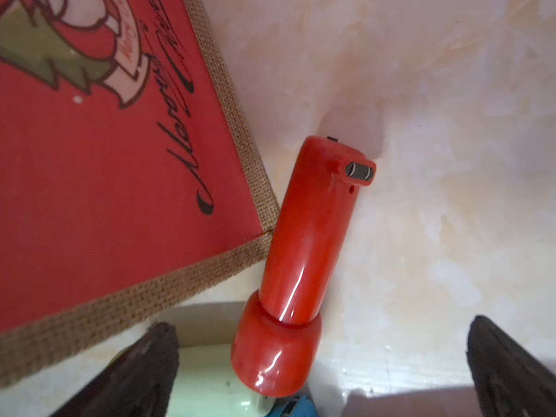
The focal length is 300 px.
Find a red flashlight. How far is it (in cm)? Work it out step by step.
Pixel: (275, 345)
Edges: (259, 392), (341, 144)
Span in the image = √((341 - 259)² + (392 - 144)²) = 261 px
True span ≈ 12.3 cm
Distance = focal length × true span / span in the image = 300 × 12.3 / 261 = 14.1 cm
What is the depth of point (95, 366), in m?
0.273
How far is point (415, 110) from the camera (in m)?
0.159
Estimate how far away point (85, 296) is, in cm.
9.6
